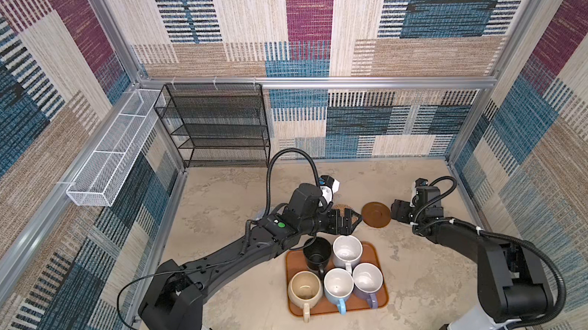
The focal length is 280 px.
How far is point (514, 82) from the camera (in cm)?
88.5
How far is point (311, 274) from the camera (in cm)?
81.9
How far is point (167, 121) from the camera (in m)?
1.093
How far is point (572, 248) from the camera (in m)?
0.705
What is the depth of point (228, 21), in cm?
81.8
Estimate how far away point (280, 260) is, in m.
0.942
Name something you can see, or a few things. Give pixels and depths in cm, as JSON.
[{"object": "beige ceramic mug", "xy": [305, 288], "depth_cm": 86.6}, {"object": "brown plastic serving tray", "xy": [323, 280], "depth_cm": 78.8}, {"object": "white mug purple handle", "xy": [368, 278], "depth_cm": 86.6}, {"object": "white mug blue handle", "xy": [339, 282], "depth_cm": 83.3}, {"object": "black wire shelf rack", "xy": [211, 125], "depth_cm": 111.5}]
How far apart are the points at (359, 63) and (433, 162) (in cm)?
56.9
